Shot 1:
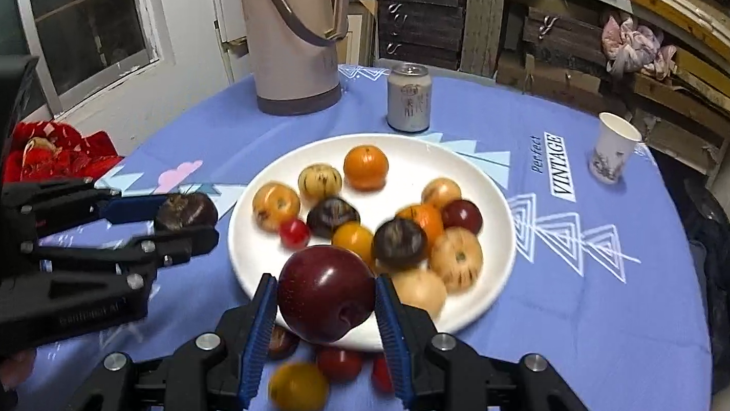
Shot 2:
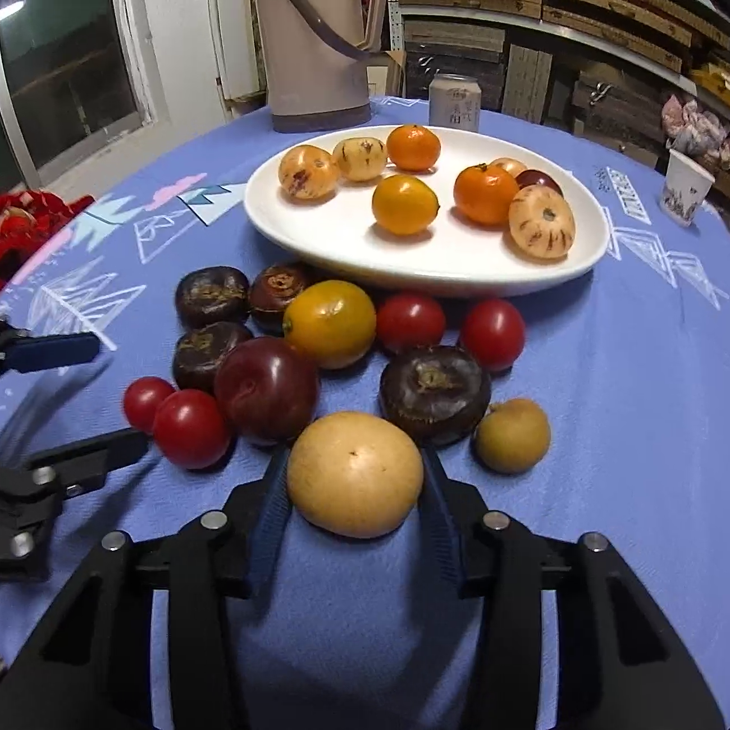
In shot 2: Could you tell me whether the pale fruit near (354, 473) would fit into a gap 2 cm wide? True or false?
false

